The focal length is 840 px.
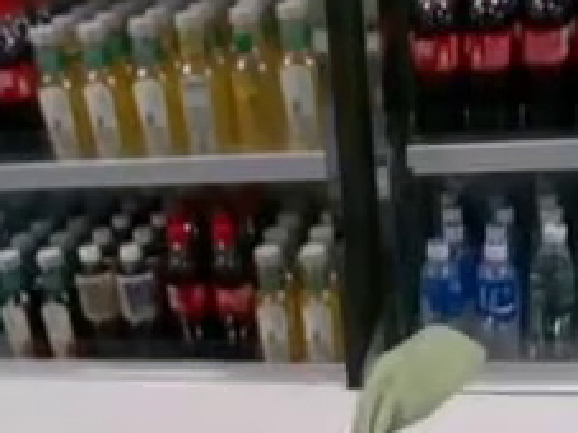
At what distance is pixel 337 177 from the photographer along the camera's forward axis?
42.54 inches

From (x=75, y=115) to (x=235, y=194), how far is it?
284 mm

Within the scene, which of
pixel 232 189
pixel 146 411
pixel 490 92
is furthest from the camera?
pixel 232 189

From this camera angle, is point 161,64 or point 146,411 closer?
point 146,411

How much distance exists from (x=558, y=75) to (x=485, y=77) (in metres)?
0.095

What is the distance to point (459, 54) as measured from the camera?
1.108 m

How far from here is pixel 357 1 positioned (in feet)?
3.329

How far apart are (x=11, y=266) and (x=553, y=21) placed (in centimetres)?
88.9

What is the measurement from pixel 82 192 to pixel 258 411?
1.153m

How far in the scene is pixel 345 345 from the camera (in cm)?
118.5

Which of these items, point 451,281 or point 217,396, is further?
point 451,281

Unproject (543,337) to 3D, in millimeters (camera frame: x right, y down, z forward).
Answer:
(367, 174, 1178)

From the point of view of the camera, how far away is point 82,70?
1249 mm

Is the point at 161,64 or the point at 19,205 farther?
the point at 19,205

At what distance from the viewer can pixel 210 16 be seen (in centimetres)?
120.6

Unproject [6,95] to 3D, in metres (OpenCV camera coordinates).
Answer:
(-0.410, -0.173, 1.277)

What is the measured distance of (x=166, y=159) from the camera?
122.3 cm

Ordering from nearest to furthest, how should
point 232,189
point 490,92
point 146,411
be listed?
point 146,411, point 490,92, point 232,189

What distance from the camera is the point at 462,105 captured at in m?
1.134

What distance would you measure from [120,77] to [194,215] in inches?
9.32

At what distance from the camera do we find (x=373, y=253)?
3.723ft

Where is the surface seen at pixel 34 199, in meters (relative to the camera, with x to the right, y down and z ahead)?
(-0.457, -0.026, 1.561)

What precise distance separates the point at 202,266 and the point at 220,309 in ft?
0.234
